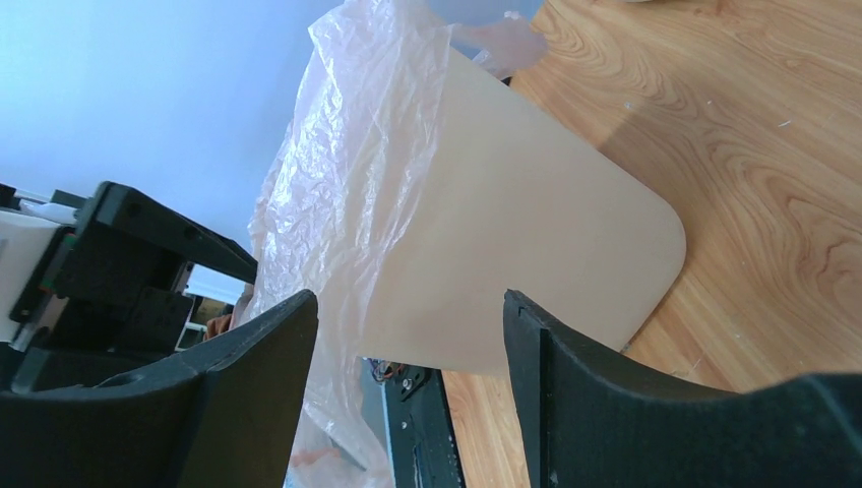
Moving the beige bin seen at (540, 223) over to the trash bag seen at (375, 71) requires a horizontal shift in the frame to the left.
The vertical direction in the picture that takes the beige bin seen at (540, 223) to the trash bag seen at (375, 71) is up.
